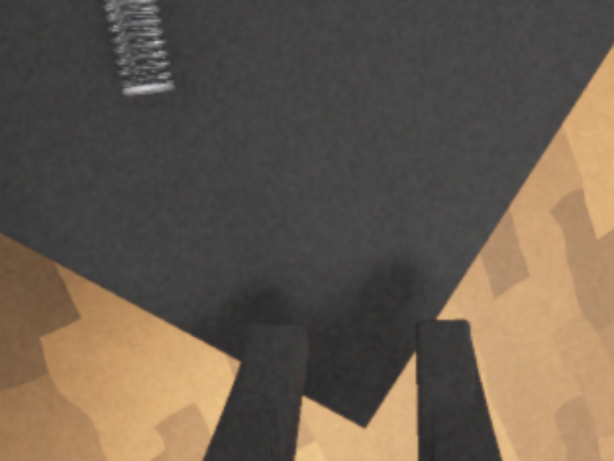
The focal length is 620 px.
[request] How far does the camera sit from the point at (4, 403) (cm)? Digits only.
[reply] 19.1
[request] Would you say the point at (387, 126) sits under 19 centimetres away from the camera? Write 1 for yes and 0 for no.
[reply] 1
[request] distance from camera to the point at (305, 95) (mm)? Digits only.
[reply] 109
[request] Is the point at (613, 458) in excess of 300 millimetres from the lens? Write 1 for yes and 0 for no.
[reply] 0
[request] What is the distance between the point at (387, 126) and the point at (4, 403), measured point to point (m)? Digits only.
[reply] 0.141
